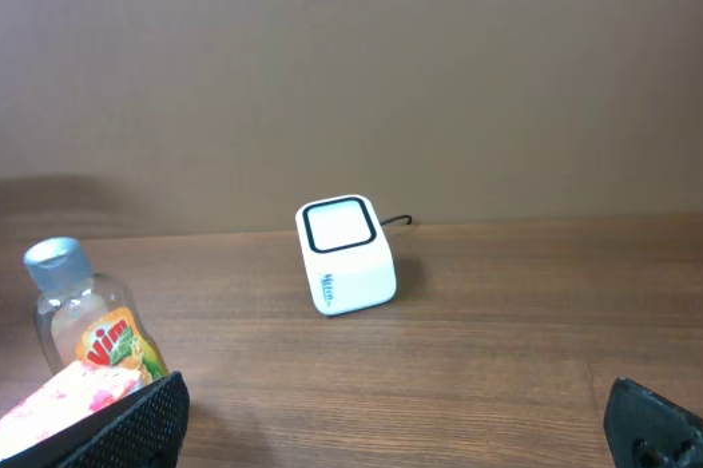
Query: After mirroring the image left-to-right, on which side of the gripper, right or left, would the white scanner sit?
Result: right
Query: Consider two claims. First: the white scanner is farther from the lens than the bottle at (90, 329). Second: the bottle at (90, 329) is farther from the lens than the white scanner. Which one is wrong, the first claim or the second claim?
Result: the second claim
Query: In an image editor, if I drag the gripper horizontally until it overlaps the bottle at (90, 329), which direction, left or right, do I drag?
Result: left
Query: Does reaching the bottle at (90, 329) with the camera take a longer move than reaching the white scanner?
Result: no
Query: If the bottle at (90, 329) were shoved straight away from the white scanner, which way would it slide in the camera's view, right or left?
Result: left
